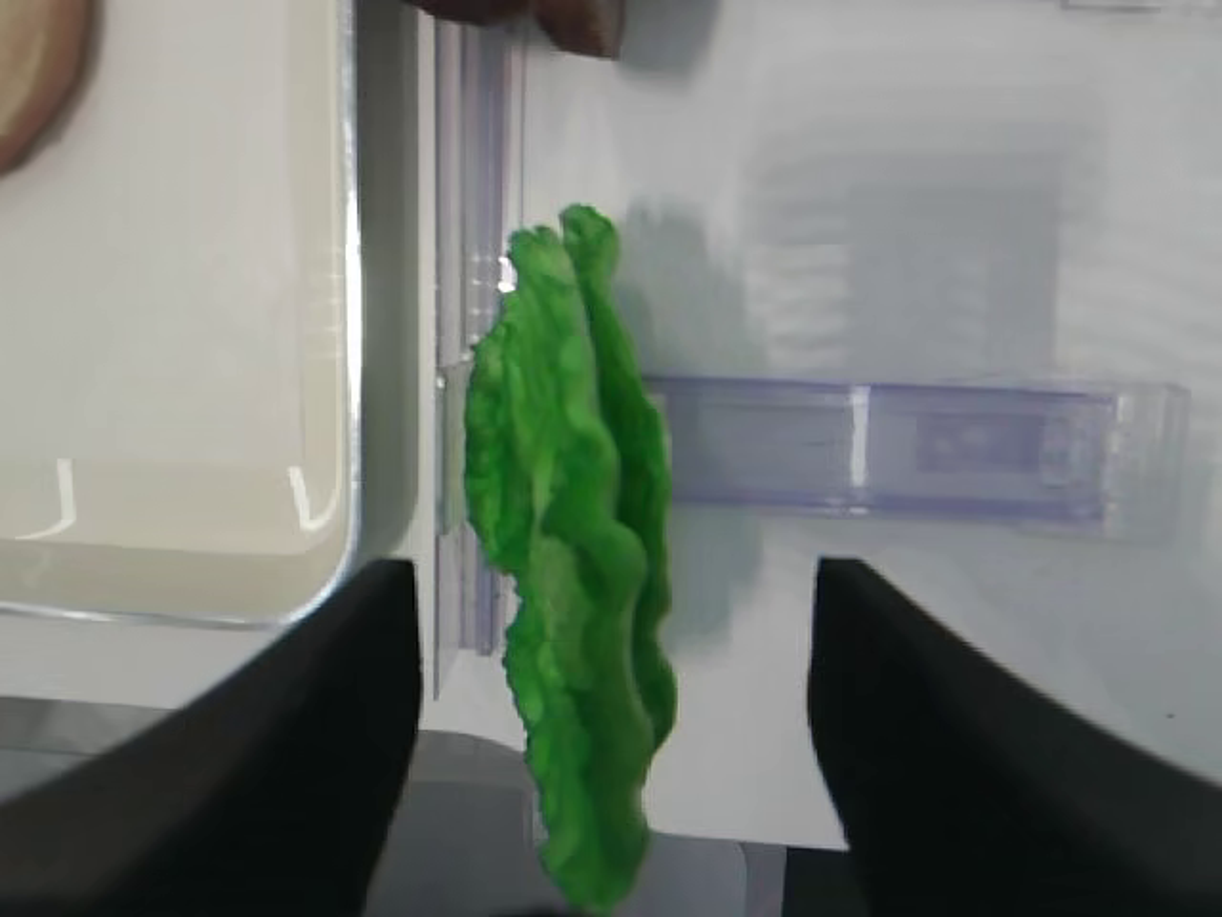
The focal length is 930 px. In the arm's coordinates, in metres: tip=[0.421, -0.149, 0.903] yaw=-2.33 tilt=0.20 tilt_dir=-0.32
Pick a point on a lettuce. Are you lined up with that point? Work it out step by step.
Lettuce: at (573, 631)
Spot straight below the gripper: (629, 538)
Gap right in the image ≈ -0.009 m
Gap up in the image ≈ -0.014 m
Image right, in the arm's axes = (cos(yaw), sin(yaw)) = (cos(-2.33), sin(-2.33)) = (-0.688, -0.725)
Image up, in the arm's axes = (-sin(yaw), cos(yaw)) = (0.725, -0.688)
Move = gap right · image right + gap up · image up = -0.009 · (-0.688, -0.725) + (-0.014) · (0.725, -0.688) = (-0.004, 0.016) m
Target = tip + move = (0.421, -0.149) + (-0.004, 0.016) = (0.417, -0.133) m
Distance to move = √((-0.004)² + 0.016²) = 0.016 m
Lined up (within 0.02 m)? 0.016 < 0.02, so yes
